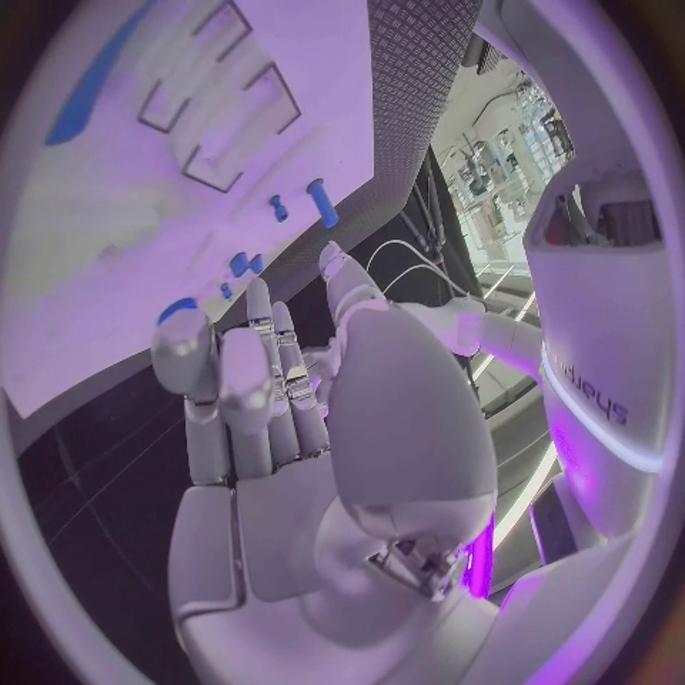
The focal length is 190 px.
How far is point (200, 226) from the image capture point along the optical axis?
0.13 meters

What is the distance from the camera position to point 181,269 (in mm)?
159

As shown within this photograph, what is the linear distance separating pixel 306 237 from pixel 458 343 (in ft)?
1.28

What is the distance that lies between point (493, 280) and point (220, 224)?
15.940 feet

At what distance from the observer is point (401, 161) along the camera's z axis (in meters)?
0.26

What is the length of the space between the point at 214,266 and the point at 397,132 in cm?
26.1

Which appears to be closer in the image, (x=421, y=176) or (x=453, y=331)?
(x=453, y=331)

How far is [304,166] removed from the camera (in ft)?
0.51

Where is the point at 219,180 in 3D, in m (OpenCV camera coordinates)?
(-0.073, -0.081, 0.092)

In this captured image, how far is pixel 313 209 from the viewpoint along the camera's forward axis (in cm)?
24.5

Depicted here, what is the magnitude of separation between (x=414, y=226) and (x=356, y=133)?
1.902ft

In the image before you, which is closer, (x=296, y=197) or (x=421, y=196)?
(x=296, y=197)

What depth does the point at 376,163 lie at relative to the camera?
228mm

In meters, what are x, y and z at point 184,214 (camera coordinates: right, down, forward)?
(-0.117, -0.079, 0.111)

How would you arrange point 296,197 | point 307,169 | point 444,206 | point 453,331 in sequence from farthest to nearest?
point 444,206, point 453,331, point 296,197, point 307,169

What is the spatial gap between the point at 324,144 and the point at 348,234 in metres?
0.36

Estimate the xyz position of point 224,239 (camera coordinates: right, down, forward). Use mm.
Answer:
(-117, -87, 174)

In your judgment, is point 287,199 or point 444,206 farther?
point 444,206

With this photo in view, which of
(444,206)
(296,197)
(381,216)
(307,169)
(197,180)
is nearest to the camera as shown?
(197,180)

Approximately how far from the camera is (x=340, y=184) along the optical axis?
230 millimetres

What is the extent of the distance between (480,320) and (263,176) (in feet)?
1.59

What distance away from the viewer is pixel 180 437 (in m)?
0.62

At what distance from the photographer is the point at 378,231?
2.252 ft
